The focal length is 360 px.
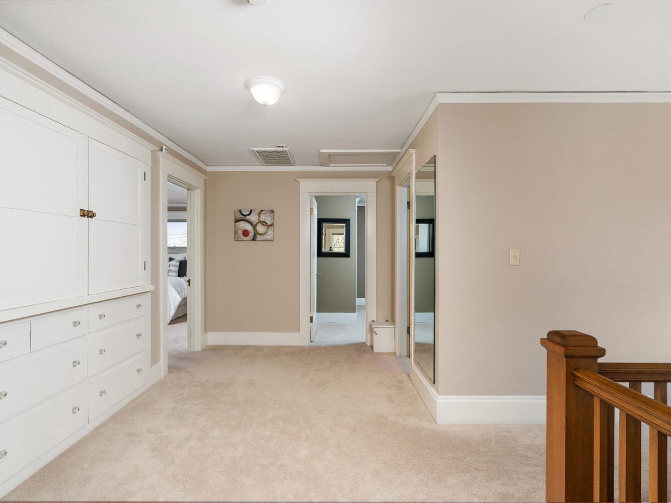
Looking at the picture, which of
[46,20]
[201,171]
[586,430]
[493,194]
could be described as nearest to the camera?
[586,430]

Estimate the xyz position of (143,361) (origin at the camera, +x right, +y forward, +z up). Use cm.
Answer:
(-168, 315, -97)

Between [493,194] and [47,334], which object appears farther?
[493,194]

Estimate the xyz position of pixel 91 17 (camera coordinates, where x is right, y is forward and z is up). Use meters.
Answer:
(-1.17, 1.72, 1.12)

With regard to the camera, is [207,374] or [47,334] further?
[207,374]

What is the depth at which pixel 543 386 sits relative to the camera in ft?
8.49

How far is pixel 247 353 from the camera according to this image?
14.2 ft

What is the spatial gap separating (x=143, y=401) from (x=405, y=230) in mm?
3064

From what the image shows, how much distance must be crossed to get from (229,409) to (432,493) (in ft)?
5.33

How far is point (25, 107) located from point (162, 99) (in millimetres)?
886

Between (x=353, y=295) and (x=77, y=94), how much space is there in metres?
5.20

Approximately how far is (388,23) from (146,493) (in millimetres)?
2632

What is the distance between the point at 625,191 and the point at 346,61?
2169mm

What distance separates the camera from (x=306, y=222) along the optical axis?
15.5 ft

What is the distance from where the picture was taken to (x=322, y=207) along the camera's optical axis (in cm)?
673

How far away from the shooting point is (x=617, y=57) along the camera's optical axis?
6.76 ft

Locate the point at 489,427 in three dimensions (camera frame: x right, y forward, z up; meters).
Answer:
(1.08, 2.53, -1.24)

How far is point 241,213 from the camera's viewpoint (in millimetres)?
4734

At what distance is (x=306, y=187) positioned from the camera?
4.73 metres

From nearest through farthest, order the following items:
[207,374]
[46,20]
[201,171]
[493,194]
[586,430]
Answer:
[586,430] < [46,20] < [493,194] < [207,374] < [201,171]

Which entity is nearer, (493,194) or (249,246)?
(493,194)

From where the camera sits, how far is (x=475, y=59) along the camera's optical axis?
6.88 feet

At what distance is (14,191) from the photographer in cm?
189
